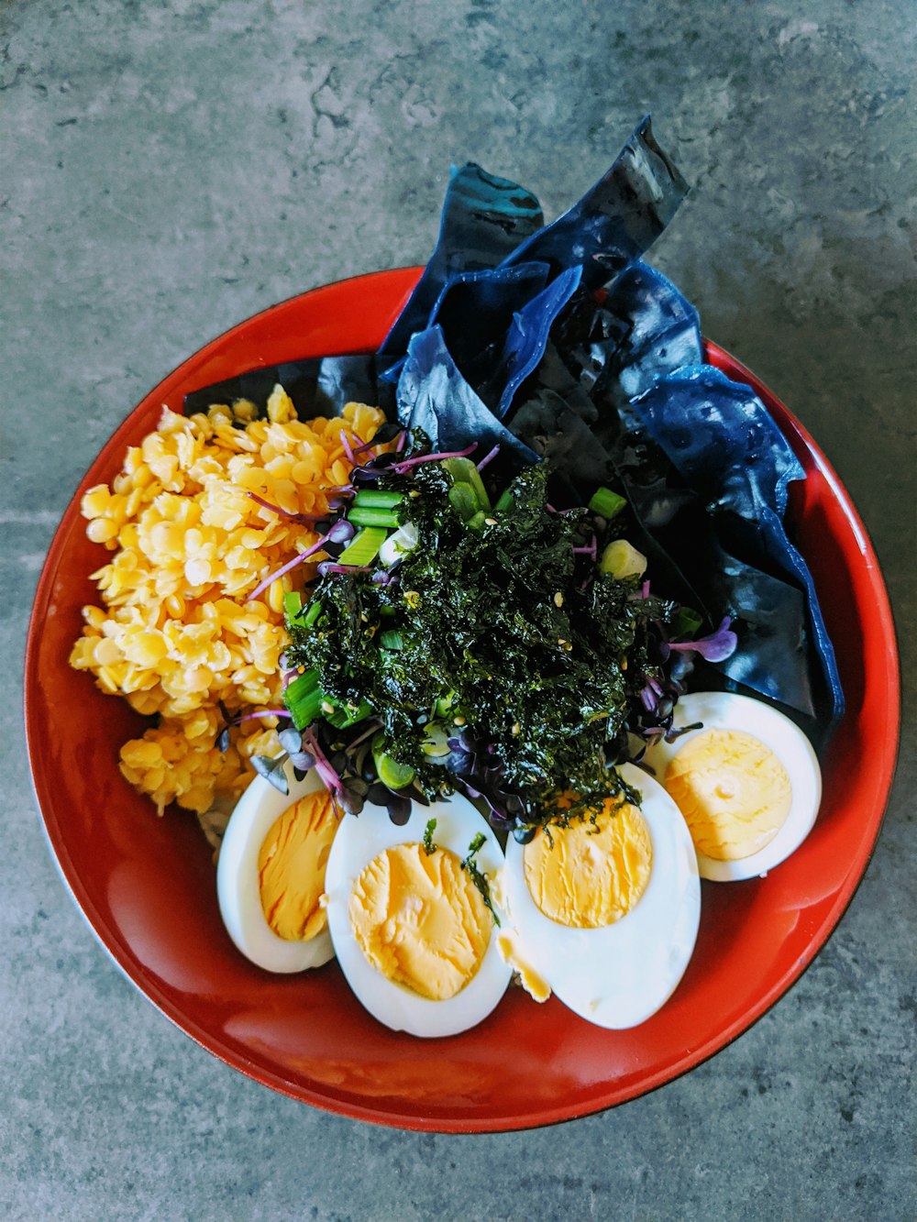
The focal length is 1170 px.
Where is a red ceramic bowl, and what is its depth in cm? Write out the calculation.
Position in the image: (319, 1008)
Endpoints: (38, 782), (857, 880)
Span in the image = sqrt((857 - 38)**2 + (880 - 782)**2) = 825 px
Actual span ~ 19.4 cm
Distance from the camera = focal length * actual span / span in the image = 1170 * 19.4 / 825 = 27.5 cm
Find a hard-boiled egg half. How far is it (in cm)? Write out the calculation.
Position in the image: (605, 908)
Endpoints: (574, 1011), (645, 774)
Span in the image = sqrt((645 - 574)**2 + (1011 - 774)**2) = 247 px
Actual span ~ 5.8 cm
Distance from the camera = focal length * actual span / span in the image = 1170 * 5.8 / 247 = 27.5 cm
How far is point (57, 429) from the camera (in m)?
0.33
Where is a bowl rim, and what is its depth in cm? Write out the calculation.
Position in the image: (391, 1116)
Endpoints: (24, 707), (886, 804)
Span in the image = sqrt((886 - 24)**2 + (804 - 707)**2) = 867 px
Actual span ~ 19.7 cm
Distance from the camera = focal length * actual span / span in the image = 1170 * 19.7 / 867 = 26.6 cm
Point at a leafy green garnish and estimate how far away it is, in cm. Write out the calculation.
Position in the image: (490, 648)
Endpoints: (328, 575), (622, 732)
Span in the image = sqrt((622 - 328)**2 + (732 - 575)**2) = 333 px
Actual span ~ 7.4 cm
Distance from the camera = focal length * actual span / span in the image = 1170 * 7.4 / 333 = 26.0 cm
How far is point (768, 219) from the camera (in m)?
0.33
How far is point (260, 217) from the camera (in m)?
0.33
